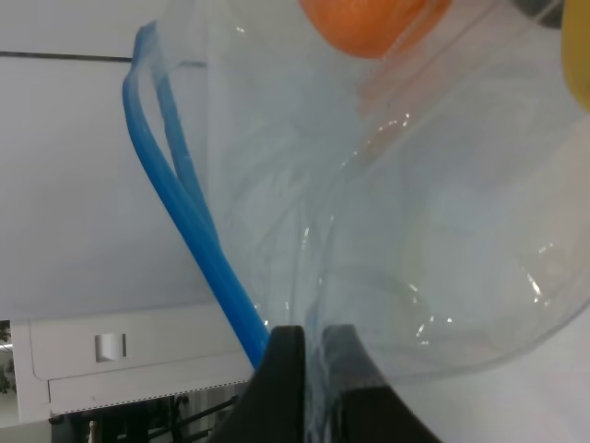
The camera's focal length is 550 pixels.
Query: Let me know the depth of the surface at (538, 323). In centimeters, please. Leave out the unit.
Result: 28.1
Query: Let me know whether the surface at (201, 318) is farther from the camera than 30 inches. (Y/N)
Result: Y.
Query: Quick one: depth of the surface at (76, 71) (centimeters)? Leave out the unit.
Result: 67.6
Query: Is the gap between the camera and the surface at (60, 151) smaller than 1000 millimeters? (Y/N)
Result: Y.
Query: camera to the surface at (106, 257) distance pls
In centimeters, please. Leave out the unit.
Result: 87.9
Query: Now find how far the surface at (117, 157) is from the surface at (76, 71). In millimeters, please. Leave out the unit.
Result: 130
